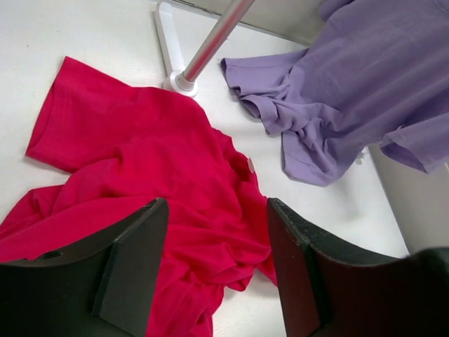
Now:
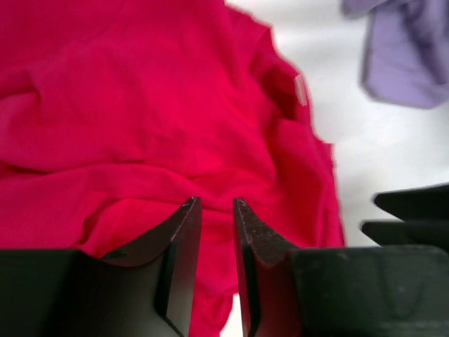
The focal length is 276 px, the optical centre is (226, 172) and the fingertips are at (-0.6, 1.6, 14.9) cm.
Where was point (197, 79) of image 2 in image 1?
[198, 157]
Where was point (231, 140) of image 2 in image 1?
[217, 189]
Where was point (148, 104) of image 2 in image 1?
[174, 167]
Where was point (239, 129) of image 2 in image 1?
[221, 183]
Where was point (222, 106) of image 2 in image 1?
[211, 171]
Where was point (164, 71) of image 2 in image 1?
[182, 152]
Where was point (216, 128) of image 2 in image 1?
[209, 182]
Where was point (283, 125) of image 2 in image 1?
[243, 184]
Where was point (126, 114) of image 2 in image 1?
[163, 171]
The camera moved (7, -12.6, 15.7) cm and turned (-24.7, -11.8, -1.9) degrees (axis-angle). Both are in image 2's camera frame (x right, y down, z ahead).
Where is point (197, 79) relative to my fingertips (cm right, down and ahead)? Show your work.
Same point in image 1: (198, 157)
Lens distortion: small
With the camera's turn undone = (198, 157) rotated by (24.7, 11.8, 1.9) degrees = (259, 26)
Disparity in x = 259 - 197 = 62 px
Pixels from centre = 259 - 226 = 33 px
Depth = (focal length * move right - pixels from centre * move ahead) / disparity = (276 * 7 - 33 * 15.7) / 62 = (1932 - 518.1) / 62 = 1413.9 / 62 = 22.8 cm
Right of the camera = (x - centre x) * depth / focal length = (197 - 226) * 22.8 / 276 = -2.4 cm
Down from the camera = (y - centre y) * depth / focal length = (79 - 172) * 22.8 / 276 = -7.7 cm
Offset = (right, down, depth) - fingertips = (-2.4, -7.7, 22.8) - (-0.6, 1.6, 14.9) = (-1.8, -9.3, 7.9) cm
Would closing now pinch that exact spot? no
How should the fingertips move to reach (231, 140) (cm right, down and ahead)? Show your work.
Same point in image 1: (217, 189)
Lens distortion: small
With the camera's turn undone = (217, 189) rotated by (24.7, 11.8, 1.9) degrees = (278, 65)
Disparity in y = 65 - 140 = -75 px
Pixels from centre = 65 - 172 = -107 px
Depth = (focal length * move down - pixels from centre * move ahead) / disparity = (276 * (-12.6) - (-107) * 15.7) / (-75) = (-3477.6 - (-1679.9)) / (-75) = -1797.7 / (-75) = 24.0 cm
Right of the camera = (x - centre x) * depth / focal length = (231 - 226) * 24.0 / 276 = 0.4 cm
Down from the camera = (y - centre y) * depth / focal length = (140 - 172) * 24.0 / 276 = -2.8 cm
Offset = (right, down, depth) - fingertips = (0.4, -2.8, 24.0) - (-0.6, 1.6, 14.9) = (1.0, -4.4, 9.1) cm
Would closing now pinch that exact spot? no
